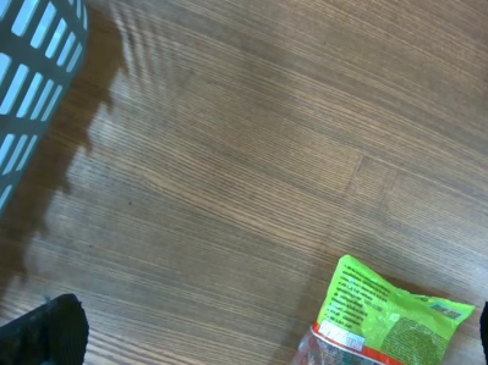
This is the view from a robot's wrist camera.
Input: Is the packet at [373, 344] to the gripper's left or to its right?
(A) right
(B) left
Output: (A)
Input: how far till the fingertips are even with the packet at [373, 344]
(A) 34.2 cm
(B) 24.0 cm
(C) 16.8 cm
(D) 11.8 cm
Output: (C)
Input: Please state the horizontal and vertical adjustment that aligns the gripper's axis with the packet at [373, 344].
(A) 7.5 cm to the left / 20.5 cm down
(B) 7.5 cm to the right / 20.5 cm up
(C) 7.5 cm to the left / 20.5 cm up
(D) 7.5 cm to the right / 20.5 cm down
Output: (D)
